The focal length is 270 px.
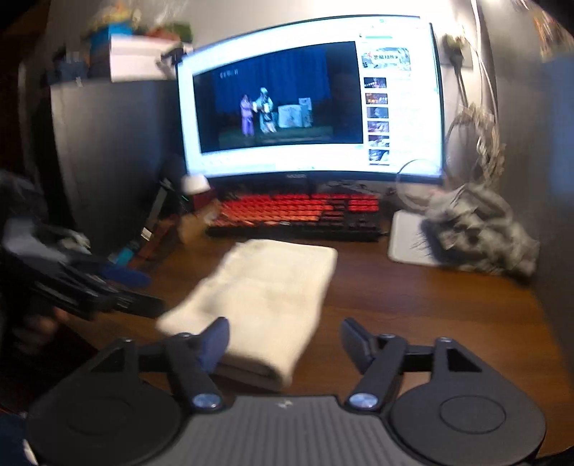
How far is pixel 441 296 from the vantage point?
0.303m

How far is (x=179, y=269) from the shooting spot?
44.0 centimetres

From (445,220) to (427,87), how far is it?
0.265 meters

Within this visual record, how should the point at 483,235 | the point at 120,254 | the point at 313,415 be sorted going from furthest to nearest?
the point at 120,254 → the point at 483,235 → the point at 313,415

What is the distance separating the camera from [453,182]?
0.441 m

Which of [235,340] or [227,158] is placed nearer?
[235,340]

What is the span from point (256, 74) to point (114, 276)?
0.496 metres

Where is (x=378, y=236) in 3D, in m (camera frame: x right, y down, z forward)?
(0.161, -0.041, 0.446)

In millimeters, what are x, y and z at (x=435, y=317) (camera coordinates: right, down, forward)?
(174, 68, 271)

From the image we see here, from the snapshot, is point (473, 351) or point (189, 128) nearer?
point (473, 351)

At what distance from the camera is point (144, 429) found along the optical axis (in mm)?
42

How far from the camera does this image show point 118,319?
1.066 feet

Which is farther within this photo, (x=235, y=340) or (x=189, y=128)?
(x=189, y=128)

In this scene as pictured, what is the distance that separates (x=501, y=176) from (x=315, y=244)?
38.7 centimetres

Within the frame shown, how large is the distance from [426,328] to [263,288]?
0.618 feet

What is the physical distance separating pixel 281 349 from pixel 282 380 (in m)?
0.026

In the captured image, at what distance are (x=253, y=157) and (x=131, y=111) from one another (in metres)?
0.327

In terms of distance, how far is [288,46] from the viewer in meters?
0.421

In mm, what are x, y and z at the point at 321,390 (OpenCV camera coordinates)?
(31, 117, 216)

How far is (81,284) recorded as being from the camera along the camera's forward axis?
149 mm

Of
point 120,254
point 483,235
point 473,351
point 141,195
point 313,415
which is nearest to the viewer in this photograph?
point 313,415

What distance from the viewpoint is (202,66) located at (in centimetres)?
49.9

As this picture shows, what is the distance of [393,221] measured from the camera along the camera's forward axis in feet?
1.524
